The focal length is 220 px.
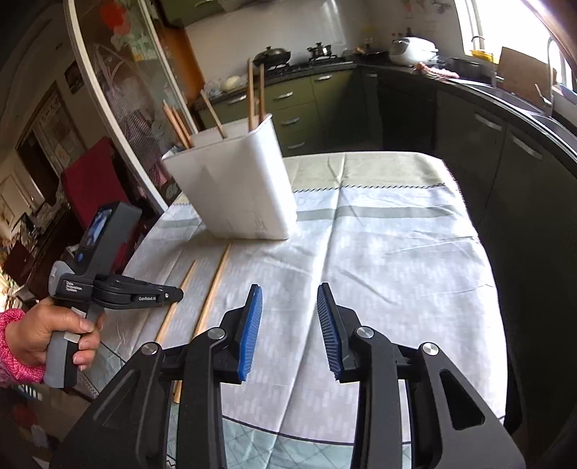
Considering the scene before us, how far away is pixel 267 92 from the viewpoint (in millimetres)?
1373

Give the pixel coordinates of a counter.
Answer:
[521,115]

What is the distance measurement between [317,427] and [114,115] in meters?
1.069

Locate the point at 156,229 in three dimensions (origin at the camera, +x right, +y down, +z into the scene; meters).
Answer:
(-0.286, -0.020, 0.430)

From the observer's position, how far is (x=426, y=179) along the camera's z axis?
0.316 meters

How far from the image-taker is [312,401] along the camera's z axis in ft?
0.532

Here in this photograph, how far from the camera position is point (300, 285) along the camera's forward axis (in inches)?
9.95

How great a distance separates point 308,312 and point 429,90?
1.058 meters

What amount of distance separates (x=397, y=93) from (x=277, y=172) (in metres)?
1.195

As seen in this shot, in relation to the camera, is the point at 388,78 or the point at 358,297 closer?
the point at 358,297

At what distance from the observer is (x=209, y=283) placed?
0.291 metres

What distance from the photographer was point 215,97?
1411mm

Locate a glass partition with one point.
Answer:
(119, 94)

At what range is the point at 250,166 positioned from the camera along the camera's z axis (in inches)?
8.66

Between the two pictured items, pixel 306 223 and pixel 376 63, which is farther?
pixel 376 63

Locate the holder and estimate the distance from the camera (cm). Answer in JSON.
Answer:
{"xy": [234, 188], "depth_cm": 25.1}

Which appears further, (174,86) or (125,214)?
(174,86)

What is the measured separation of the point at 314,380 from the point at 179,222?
0.382 metres

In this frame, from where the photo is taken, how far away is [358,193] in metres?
0.332

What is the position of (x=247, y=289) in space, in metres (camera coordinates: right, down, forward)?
(-0.048, 0.064, 0.269)
